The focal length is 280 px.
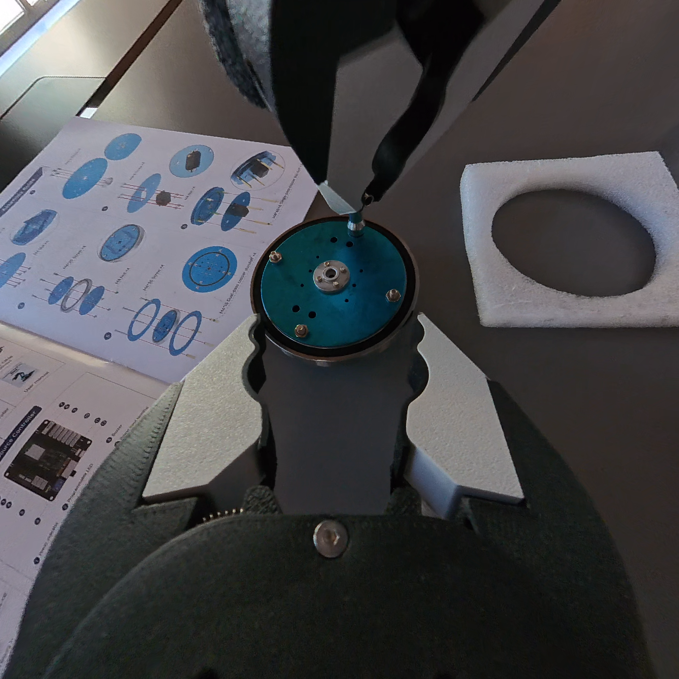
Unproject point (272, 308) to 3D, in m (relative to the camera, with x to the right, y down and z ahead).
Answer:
(-0.036, -0.017, 0.154)

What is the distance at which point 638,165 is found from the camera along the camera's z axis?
17.8cm

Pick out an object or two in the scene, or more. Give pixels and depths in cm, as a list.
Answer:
- tabletop [551,386]: 14.9 cm

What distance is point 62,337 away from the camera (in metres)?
0.191

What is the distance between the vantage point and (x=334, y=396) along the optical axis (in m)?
0.159

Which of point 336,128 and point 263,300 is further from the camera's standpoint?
point 263,300

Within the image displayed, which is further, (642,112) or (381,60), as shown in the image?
(642,112)

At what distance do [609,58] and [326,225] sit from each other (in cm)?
29.1

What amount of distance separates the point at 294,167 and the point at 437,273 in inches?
5.80

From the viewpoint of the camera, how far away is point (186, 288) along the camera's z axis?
0.644 feet

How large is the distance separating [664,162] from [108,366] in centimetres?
38.9

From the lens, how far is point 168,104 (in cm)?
28.3

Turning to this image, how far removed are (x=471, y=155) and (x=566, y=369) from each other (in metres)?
0.168

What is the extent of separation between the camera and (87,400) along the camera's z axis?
0.534 feet

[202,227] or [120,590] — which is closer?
[120,590]

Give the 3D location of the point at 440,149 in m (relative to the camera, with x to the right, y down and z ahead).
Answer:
(0.078, -0.147, 0.220)

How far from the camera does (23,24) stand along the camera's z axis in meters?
2.411

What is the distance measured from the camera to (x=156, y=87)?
297 millimetres
